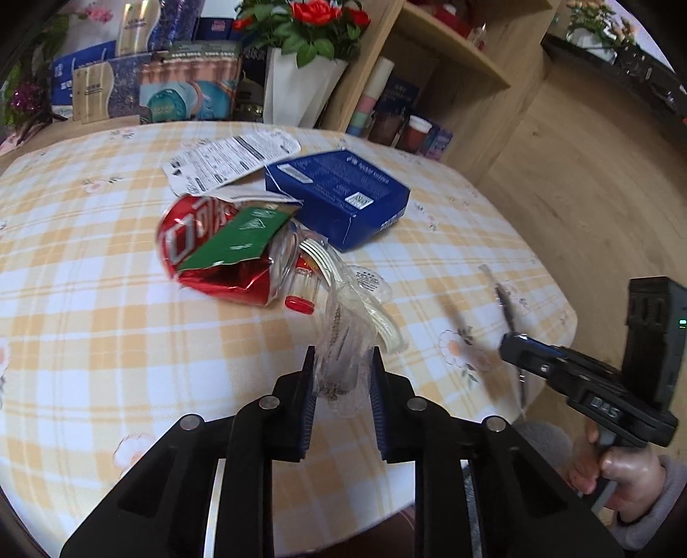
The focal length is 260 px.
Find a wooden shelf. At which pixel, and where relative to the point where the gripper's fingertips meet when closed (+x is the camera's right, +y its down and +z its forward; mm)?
[434,86], offset (334, -753, 580)

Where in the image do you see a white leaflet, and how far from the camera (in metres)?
(232, 157), 0.277 metres

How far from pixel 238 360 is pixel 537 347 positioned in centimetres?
20.7

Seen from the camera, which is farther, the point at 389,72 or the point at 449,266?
the point at 389,72

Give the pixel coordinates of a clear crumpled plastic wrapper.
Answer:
(344, 348)

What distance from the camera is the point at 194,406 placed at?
0.130 meters

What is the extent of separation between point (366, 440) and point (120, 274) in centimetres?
22.5

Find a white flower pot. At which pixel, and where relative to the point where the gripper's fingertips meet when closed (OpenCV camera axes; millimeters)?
(296, 90), offset (-89, -425, 289)

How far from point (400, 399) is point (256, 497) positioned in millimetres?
56

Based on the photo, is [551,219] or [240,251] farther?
[551,219]

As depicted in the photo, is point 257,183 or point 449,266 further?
point 449,266

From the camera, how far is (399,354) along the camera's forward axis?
0.209 metres

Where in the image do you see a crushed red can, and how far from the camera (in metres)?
(232, 282), 0.149 metres

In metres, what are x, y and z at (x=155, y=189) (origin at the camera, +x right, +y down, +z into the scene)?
(-0.208, -0.107, 0.228)

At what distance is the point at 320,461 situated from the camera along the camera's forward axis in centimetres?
13.7

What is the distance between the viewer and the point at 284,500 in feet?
0.371

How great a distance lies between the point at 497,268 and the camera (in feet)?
1.248

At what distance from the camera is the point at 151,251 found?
0.182 meters

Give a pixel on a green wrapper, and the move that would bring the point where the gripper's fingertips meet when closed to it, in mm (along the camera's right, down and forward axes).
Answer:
(234, 243), offset (-57, -57, 2)

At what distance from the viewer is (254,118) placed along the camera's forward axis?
0.493 m

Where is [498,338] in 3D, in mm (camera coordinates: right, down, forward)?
(185, 63, 268)

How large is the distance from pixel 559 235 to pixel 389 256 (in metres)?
0.619

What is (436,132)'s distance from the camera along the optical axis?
2.252 feet
